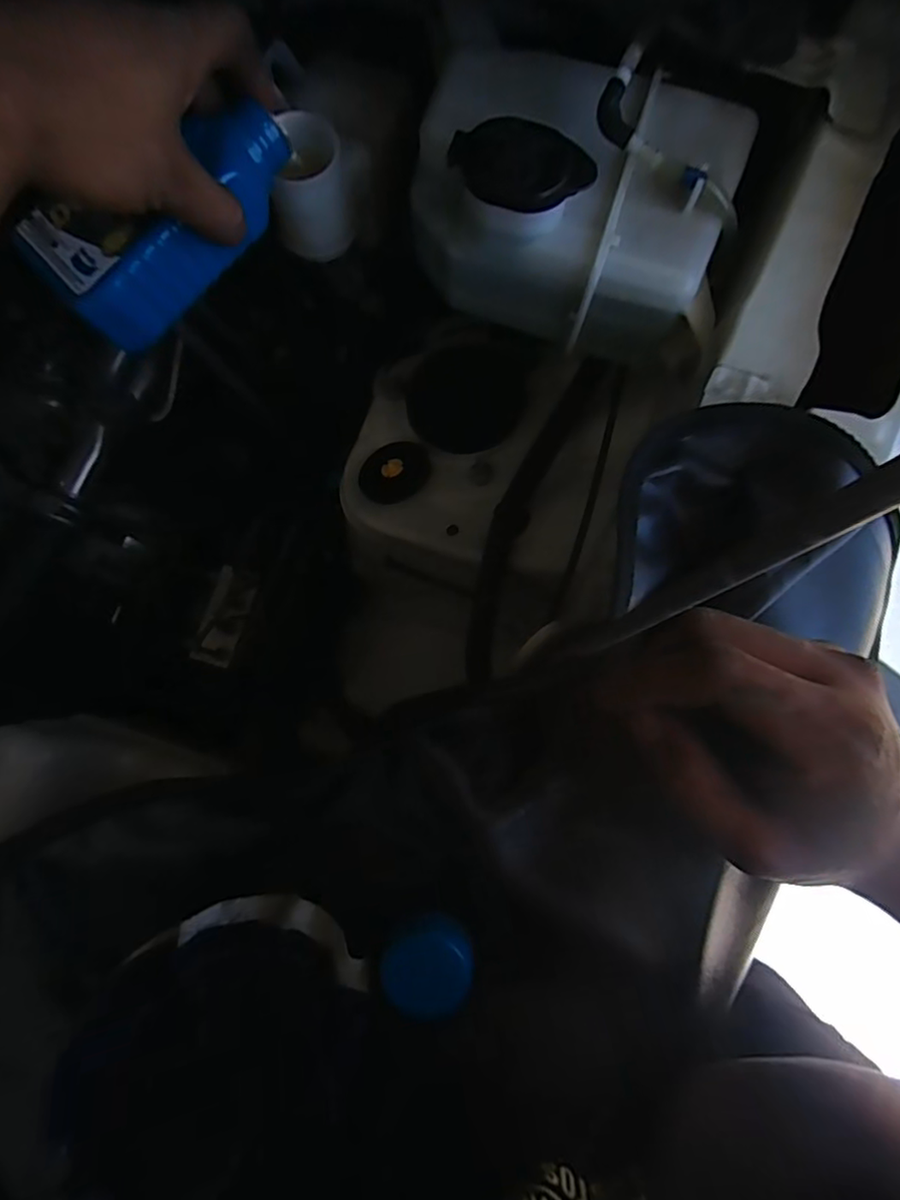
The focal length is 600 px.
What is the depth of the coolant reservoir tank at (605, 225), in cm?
32.0
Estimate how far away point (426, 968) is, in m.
0.256
